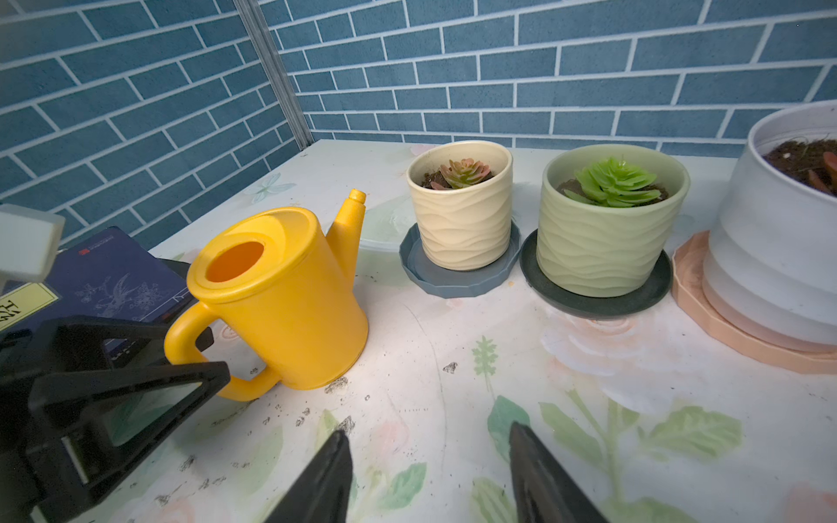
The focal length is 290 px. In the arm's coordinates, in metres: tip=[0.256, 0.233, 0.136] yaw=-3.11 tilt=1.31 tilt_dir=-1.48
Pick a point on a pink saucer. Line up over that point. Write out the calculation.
Pink saucer: pixel (742, 334)
Where the gripper would land: below the image
Offset right in the image ≈ 0.213 m
Offset up in the image ≈ 0.095 m
Image right, in the arm's axes = (cos(yaw), sin(yaw)) = (cos(-3.11), sin(-3.11)) = (-1.000, -0.032)
Image up, in the arm's axes = (-sin(yaw), cos(yaw)) = (0.032, -1.000)
Move = offset right × image right + offset up × image up = 0.213 × (-1.000, -0.032) + 0.095 × (0.032, -1.000) = (-0.210, -0.102) m
Target = tip + move = (0.256, 0.233) + (-0.210, -0.102) = (0.046, 0.131) m
Distance to move = √((-0.210)² + (-0.102)²) = 0.233 m
Lined up to begin with (within 0.02 m)? 0.233 ≥ 0.02, so no
